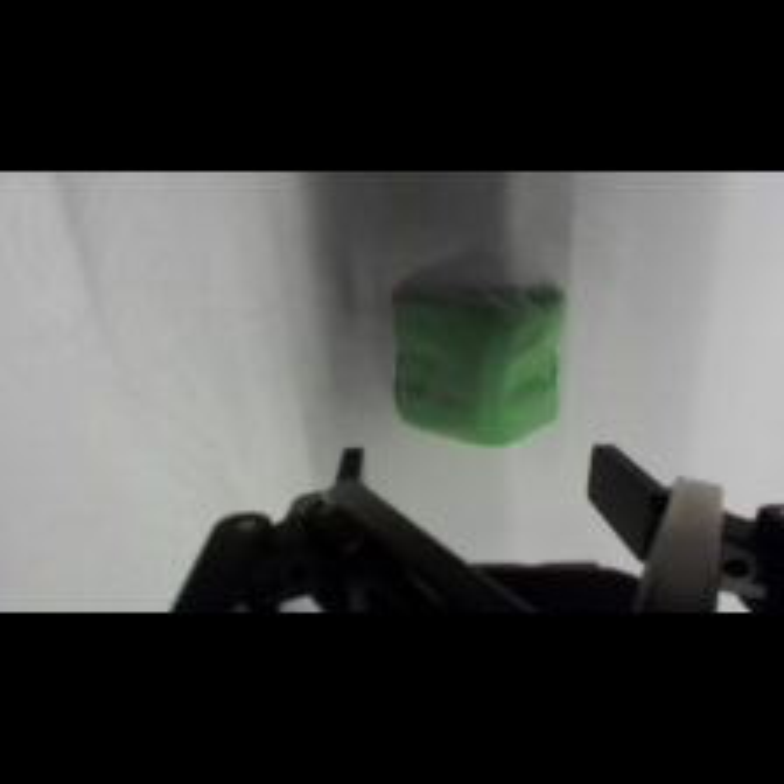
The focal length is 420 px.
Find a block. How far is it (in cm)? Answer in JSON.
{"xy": [477, 362], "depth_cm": 21.3}
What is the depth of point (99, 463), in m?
0.261
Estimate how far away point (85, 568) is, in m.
0.283
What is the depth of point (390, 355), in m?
0.250
